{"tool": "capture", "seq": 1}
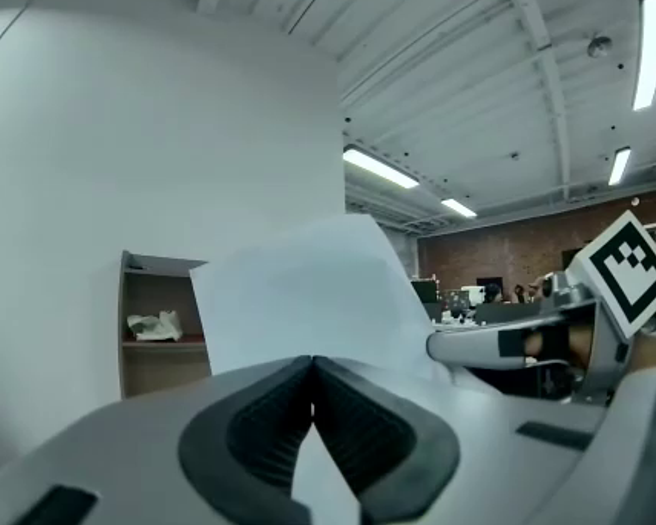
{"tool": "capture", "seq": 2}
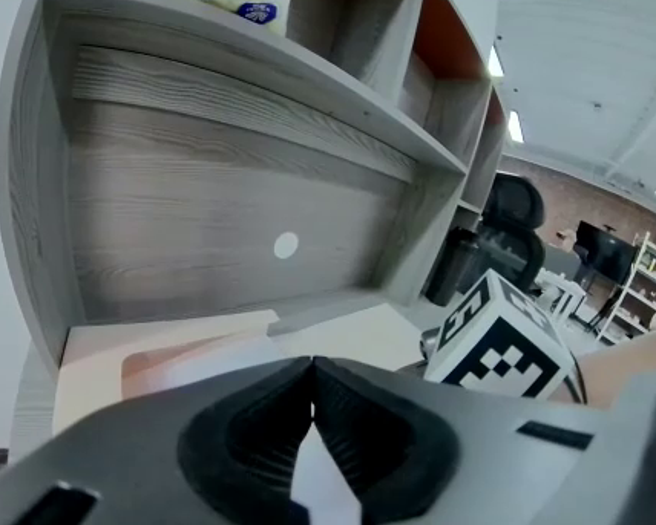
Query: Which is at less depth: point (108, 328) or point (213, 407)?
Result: point (213, 407)
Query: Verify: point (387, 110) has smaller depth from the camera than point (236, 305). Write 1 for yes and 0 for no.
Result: 1
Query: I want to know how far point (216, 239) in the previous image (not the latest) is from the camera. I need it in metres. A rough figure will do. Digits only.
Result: 0.83
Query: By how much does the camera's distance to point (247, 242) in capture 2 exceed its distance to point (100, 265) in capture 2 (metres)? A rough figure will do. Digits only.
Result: 0.13
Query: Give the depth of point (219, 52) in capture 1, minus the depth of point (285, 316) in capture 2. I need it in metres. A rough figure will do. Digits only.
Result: 0.44
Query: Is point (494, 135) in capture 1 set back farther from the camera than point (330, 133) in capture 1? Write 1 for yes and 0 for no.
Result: 1
